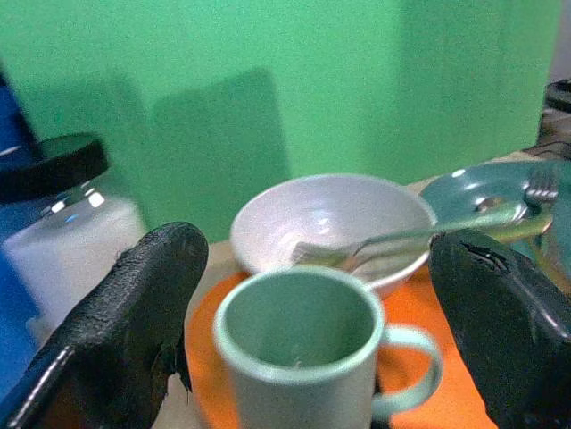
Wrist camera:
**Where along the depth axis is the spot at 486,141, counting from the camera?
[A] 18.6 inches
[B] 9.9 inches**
A

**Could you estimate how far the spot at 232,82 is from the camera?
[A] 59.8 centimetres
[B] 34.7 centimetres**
B

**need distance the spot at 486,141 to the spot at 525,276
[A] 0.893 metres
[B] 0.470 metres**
B

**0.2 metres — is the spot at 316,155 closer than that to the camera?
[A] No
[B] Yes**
A

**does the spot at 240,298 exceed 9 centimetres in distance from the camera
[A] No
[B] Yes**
B

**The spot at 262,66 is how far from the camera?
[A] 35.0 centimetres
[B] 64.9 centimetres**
A

